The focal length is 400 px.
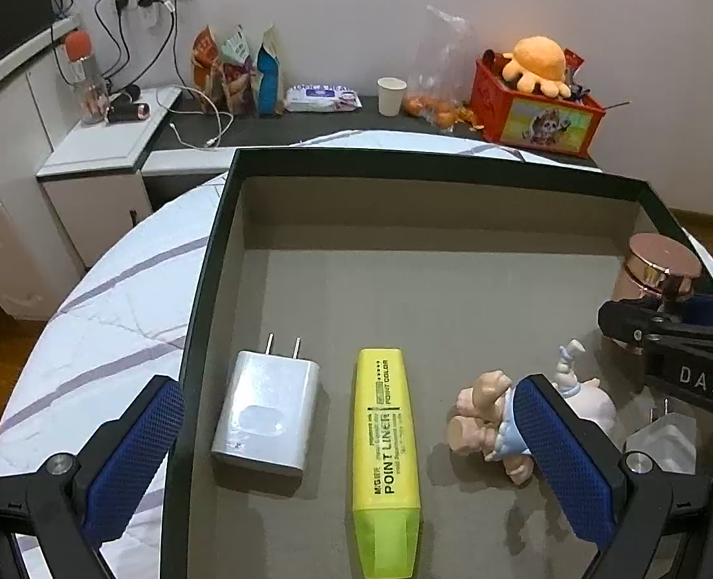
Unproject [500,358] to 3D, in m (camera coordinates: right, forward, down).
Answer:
(0.076, 0.199, 0.037)

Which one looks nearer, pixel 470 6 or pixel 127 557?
pixel 127 557

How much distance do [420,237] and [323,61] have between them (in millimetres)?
929

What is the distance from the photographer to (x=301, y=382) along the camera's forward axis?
0.160 m

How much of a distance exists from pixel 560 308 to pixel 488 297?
4.9cm

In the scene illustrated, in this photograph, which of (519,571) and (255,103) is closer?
(519,571)

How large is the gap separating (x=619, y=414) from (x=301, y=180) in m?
0.224

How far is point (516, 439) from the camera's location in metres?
0.142

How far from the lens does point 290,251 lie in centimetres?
23.1

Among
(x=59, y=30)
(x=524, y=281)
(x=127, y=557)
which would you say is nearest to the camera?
(x=127, y=557)

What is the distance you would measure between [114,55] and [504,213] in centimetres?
117.4

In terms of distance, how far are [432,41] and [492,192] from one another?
84.8cm

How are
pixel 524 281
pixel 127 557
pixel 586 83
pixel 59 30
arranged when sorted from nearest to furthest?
pixel 127 557, pixel 524 281, pixel 59 30, pixel 586 83

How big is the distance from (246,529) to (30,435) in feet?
0.407

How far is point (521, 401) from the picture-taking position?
0.106 meters

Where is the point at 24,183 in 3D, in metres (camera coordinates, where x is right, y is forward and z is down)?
(-0.782, 0.673, -0.236)

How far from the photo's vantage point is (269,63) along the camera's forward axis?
2.672 ft

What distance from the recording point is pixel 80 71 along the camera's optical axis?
0.704m

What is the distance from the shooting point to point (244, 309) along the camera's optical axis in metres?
0.204

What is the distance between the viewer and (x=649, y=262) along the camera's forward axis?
16.3 cm

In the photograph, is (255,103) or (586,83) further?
(586,83)

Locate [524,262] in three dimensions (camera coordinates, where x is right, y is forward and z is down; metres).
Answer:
(0.109, 0.243, -0.016)

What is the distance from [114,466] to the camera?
6.7 cm
